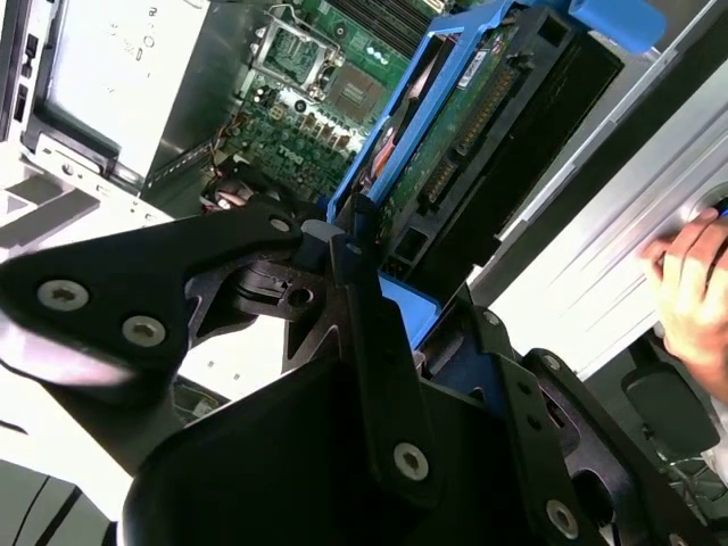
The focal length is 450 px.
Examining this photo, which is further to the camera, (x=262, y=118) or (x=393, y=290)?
(x=262, y=118)

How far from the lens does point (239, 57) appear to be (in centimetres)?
36.9

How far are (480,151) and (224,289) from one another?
7.5cm

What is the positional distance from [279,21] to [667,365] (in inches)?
28.95

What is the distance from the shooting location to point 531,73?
11.1 cm

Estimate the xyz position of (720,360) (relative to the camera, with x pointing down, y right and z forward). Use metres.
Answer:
(0.101, 0.404, 0.503)

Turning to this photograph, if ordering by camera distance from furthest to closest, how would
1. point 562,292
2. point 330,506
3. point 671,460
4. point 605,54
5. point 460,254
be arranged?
point 671,460 > point 562,292 > point 460,254 > point 605,54 > point 330,506

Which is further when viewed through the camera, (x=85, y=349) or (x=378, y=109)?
(x=378, y=109)

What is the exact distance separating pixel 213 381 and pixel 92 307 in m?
0.620

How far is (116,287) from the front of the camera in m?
0.073

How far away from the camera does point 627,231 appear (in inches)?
18.53

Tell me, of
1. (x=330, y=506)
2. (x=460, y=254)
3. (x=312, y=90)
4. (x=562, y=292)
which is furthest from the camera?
(x=562, y=292)

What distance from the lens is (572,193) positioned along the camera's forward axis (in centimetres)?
28.1

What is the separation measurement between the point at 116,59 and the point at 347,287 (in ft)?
0.905

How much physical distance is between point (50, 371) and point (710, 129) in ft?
1.735

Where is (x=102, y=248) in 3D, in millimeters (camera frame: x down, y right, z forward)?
(-4, -46, 78)

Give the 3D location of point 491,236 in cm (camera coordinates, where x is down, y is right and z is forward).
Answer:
(-1.0, 3.7, 12.9)

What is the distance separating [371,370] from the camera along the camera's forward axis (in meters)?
0.079

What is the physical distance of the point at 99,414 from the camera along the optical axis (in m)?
0.065

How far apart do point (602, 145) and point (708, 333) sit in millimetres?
333

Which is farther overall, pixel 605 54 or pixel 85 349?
pixel 605 54

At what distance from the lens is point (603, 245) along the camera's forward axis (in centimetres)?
48.1

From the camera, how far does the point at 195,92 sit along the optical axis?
31.8 centimetres
